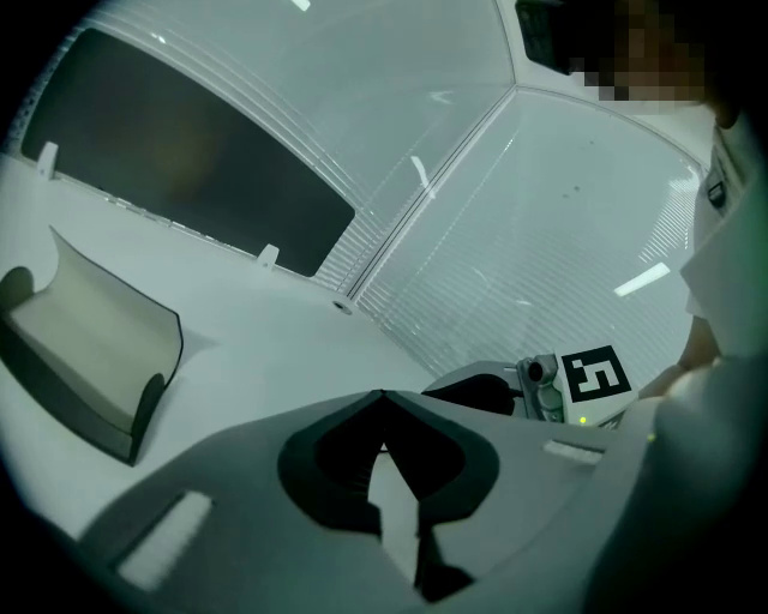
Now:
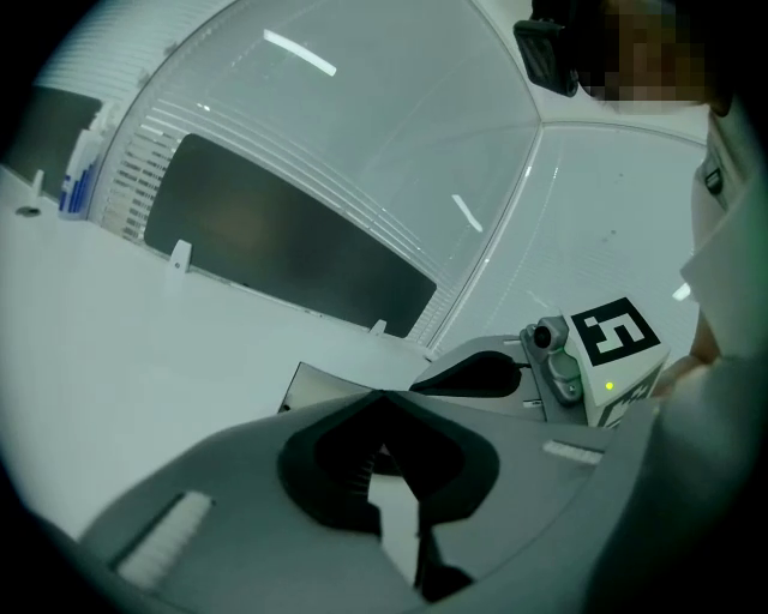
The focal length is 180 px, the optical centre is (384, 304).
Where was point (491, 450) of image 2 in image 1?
on the gripper
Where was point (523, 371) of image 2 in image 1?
moved
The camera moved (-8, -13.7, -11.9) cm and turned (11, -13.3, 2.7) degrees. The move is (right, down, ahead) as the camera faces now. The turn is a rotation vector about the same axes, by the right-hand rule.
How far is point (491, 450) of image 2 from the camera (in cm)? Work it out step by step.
In image 1: it moves with the camera, so can't triangulate
Estimated depth ≈ 5.3 cm
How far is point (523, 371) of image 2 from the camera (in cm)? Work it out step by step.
In image 1: it moved, so can't triangulate
Estimated depth ≈ 12.5 cm
